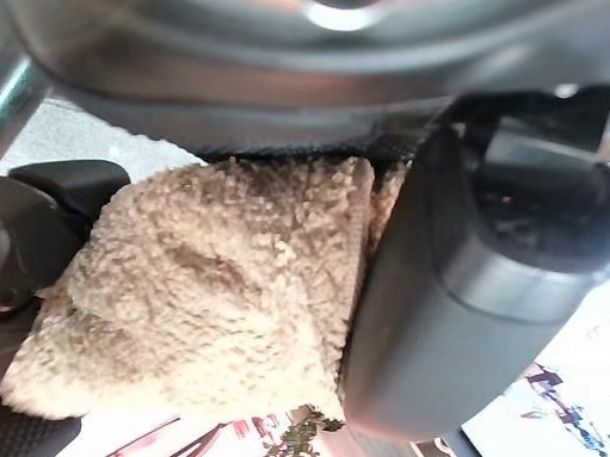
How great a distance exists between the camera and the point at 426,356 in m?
0.065

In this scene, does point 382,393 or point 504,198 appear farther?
point 382,393

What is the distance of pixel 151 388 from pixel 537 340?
0.086 meters

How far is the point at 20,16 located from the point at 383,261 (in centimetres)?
6.7

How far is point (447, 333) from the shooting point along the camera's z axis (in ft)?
0.195

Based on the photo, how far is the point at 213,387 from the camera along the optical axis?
0.278 feet

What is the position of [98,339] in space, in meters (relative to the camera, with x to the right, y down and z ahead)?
(-0.050, 0.027, 0.089)

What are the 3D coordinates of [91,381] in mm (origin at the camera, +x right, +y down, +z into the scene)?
(-55, 40, 93)

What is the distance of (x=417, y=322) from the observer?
0.063 metres

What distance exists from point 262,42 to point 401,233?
0.128 feet

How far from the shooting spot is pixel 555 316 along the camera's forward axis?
5.6cm

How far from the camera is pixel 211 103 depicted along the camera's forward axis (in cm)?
6.1

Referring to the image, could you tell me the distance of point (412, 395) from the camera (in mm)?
72

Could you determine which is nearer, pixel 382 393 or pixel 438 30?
pixel 438 30

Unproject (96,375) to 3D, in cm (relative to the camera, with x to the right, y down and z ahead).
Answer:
(-5.3, 3.8, 9.2)

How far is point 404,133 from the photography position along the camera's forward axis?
0.068 metres

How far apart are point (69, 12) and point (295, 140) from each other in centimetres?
3.7

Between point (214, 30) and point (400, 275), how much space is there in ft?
0.161

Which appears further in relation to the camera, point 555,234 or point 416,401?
point 416,401

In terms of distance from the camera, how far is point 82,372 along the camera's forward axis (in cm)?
9.3

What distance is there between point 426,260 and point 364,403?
3.9cm
